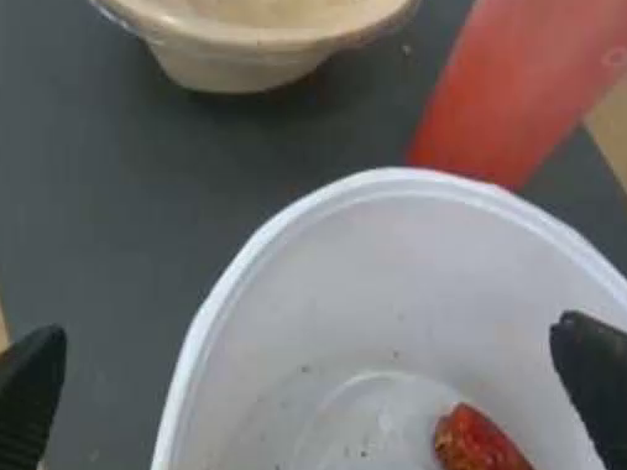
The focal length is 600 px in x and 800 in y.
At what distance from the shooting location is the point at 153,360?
0.274 meters

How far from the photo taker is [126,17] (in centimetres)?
26.7

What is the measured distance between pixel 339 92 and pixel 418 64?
0.227 ft

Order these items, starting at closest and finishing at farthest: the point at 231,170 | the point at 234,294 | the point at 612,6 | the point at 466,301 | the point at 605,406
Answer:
the point at 605,406, the point at 234,294, the point at 612,6, the point at 466,301, the point at 231,170

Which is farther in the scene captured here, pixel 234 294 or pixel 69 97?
pixel 69 97

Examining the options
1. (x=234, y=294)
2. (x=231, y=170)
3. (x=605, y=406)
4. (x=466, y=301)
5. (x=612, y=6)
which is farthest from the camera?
(x=231, y=170)

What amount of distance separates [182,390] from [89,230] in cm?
13.4

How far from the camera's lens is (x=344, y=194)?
0.233 m

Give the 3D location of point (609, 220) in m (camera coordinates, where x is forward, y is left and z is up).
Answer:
(0.429, -0.201, 0.006)

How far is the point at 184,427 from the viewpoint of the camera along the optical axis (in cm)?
17.8

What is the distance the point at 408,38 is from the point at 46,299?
0.280 meters

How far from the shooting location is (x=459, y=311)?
0.289 metres

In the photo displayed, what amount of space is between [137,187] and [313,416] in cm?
12.6

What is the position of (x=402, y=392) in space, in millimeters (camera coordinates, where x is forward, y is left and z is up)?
(312, -45, -62)

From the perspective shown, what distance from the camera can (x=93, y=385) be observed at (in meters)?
0.259

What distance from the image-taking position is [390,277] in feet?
0.901

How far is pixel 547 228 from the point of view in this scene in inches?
10.40

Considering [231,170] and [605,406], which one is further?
[231,170]

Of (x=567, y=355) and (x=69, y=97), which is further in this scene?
(x=69, y=97)

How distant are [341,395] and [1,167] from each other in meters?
0.189

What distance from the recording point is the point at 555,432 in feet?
0.969

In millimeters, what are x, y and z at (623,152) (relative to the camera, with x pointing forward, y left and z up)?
(467, -228, 44)
